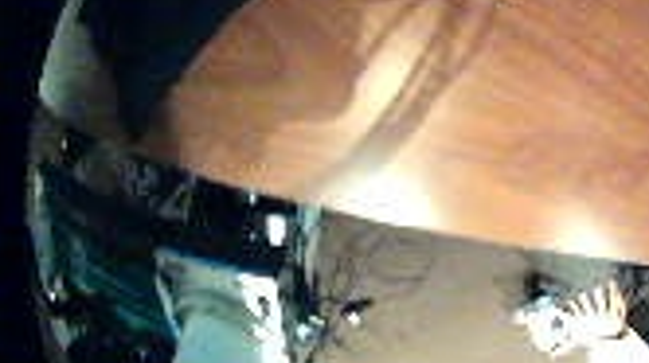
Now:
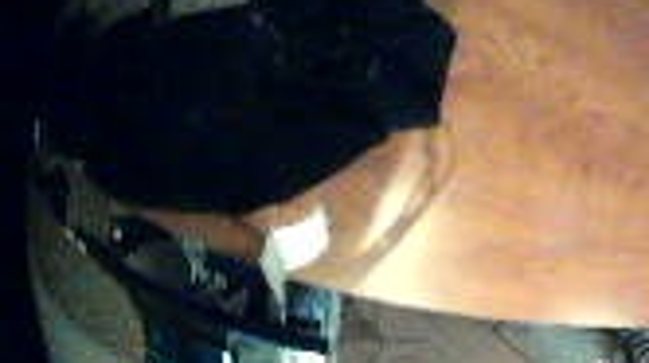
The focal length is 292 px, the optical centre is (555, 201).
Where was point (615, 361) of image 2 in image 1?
[624, 282]
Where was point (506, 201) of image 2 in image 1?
[593, 63]
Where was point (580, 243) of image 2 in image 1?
out of view
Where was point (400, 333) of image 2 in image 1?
hidden
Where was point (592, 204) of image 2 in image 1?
out of view
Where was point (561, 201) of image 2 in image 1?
out of view
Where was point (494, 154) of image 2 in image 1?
out of view
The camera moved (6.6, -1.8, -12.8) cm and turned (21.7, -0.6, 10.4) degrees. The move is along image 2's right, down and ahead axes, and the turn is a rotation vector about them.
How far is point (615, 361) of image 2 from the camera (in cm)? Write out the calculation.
Same point in image 1: (624, 282)
Lens distortion: too large to triangulate
Estimated depth: about 67.1 cm
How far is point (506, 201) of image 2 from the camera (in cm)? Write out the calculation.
Same point in image 1: (593, 63)
Lens distortion: too large to triangulate
Estimated depth: about 30.6 cm
